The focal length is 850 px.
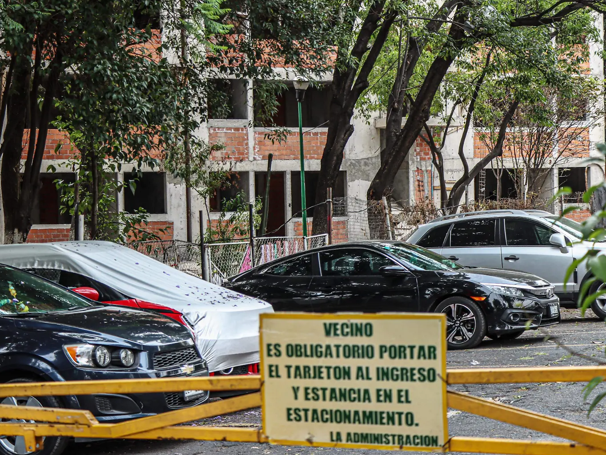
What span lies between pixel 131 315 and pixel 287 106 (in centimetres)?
2265

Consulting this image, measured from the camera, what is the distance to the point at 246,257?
51.3ft

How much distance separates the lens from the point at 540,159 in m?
25.9

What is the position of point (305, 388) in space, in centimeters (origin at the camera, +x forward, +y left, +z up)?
(348, -1, -66)

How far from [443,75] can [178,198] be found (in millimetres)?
9591

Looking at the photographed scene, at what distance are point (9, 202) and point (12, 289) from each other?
8.16 m

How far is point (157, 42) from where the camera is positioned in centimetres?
2453

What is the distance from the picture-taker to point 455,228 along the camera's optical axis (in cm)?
1477

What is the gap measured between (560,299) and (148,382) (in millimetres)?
11791

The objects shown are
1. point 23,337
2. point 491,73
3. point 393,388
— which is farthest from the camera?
point 491,73

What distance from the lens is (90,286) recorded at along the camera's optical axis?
29.6ft

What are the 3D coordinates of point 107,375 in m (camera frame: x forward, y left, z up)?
(6.42, 1.49, -1.13)

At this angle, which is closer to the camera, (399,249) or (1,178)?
(399,249)

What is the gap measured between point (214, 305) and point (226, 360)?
2.19 feet

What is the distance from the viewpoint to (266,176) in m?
28.1

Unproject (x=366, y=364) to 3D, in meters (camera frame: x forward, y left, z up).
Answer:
(3.40, -0.25, -0.55)

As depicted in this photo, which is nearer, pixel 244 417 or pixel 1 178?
pixel 244 417

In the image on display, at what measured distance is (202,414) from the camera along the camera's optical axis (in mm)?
3745

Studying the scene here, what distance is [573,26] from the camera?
2036cm

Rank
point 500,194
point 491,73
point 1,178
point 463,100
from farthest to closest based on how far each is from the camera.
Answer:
1. point 500,194
2. point 463,100
3. point 491,73
4. point 1,178

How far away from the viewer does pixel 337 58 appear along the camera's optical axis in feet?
54.9

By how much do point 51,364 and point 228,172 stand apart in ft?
60.3

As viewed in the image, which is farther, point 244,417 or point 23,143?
point 23,143
